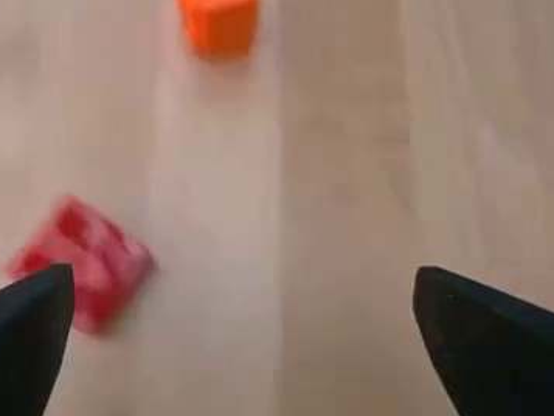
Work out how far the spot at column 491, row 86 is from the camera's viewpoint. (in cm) Looks like 20.3 centimeters.
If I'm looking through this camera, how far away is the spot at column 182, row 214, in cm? 17.2 centimeters, roughly.
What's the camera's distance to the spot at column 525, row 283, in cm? I'd say 18.2 centimeters.
